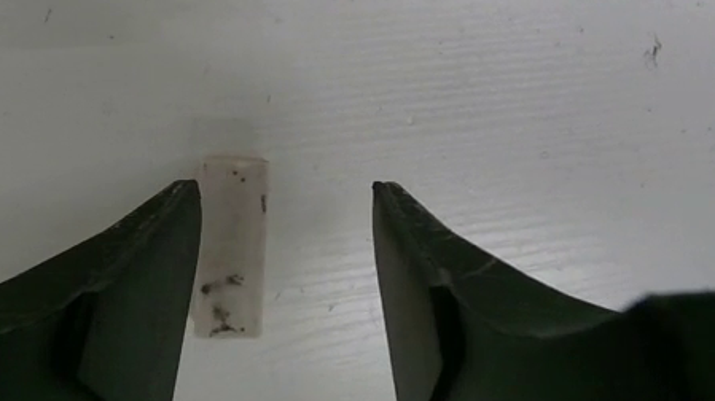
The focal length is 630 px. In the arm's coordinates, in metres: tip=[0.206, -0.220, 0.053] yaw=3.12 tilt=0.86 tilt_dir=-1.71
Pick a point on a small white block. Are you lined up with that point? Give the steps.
Small white block: at (233, 245)
Where the gripper would land if it went straight down: (269, 175)
Offset right in the image: about -0.012 m
Offset up in the image: about -0.020 m
Image right, in the arm's axes = (cos(yaw), sin(yaw)) = (cos(3.12), sin(3.12)) = (-1.000, 0.022)
Image up, in the arm's axes = (-sin(yaw), cos(yaw)) = (-0.022, -1.000)
Move = offset right * image right + offset up * image up = -0.012 * (-1.000, 0.022) + (-0.020) * (-0.022, -1.000) = (0.012, 0.020) m
New position = tip + move = (0.206, -0.220) + (0.012, 0.020) = (0.218, -0.200) m
Length of the move = sqrt(0.012^2 + 0.020^2) = 0.023 m
Lined up (within 0.02 m)? 0.023 >= 0.02, so no
